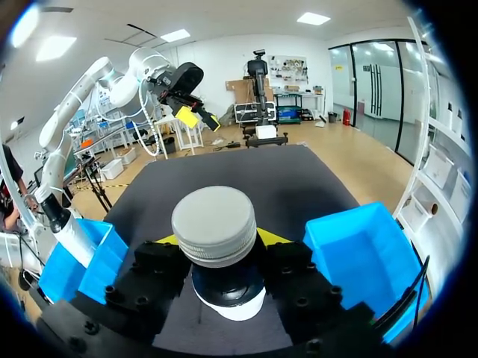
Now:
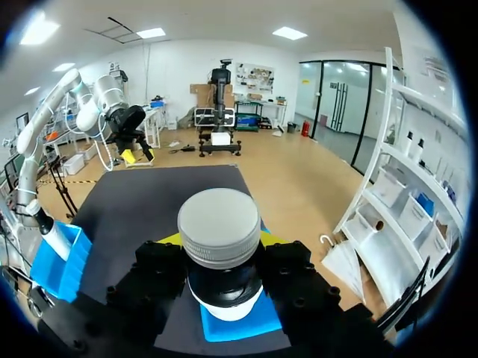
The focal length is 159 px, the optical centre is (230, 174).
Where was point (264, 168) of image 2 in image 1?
hidden
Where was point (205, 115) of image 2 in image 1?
[246, 111]
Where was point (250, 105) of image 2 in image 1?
[289, 97]
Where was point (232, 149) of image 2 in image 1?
[279, 142]
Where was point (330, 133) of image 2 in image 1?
[370, 120]
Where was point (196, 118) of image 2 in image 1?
[237, 115]
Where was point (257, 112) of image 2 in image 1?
[297, 104]
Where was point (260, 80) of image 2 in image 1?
[294, 71]
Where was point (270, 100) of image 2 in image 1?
[308, 90]
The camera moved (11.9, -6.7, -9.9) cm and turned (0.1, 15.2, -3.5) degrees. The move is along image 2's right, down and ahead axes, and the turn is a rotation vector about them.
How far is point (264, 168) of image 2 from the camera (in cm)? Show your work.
Same point in image 1: hidden, so can't triangulate
Depth by eye: about 230.3 cm
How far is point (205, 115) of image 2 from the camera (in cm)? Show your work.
Same point in image 1: (246, 111)
Lens distortion: small
Corrected for the turn = (246, 111) rotated by (-0.1, -15.2, 3.5) degrees = (207, 111)
Shift in y = 111 - 115 = -4 px, too small to triangulate
Depth by eye: about 338.6 cm
